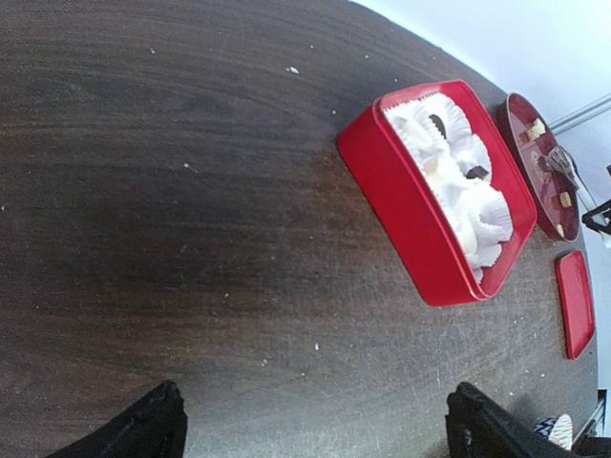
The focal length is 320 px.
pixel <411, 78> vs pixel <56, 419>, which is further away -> pixel <411, 78>
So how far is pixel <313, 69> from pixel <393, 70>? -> 12.2 centimeters
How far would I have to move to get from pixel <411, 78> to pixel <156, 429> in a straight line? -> 41.7 centimeters
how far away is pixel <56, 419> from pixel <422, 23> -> 62.2 centimeters
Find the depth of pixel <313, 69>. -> 28.0 centimeters
